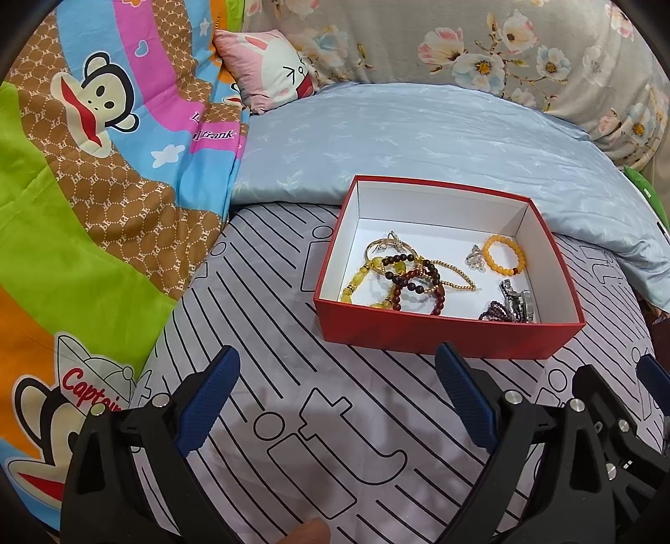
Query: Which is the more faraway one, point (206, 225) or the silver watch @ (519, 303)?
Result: point (206, 225)
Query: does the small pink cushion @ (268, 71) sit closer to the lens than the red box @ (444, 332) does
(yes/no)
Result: no
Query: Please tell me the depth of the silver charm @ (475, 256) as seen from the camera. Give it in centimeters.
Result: 27.0
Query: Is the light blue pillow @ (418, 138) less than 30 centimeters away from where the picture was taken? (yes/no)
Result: no
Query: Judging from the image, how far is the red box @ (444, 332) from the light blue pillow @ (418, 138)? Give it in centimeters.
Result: 41.2
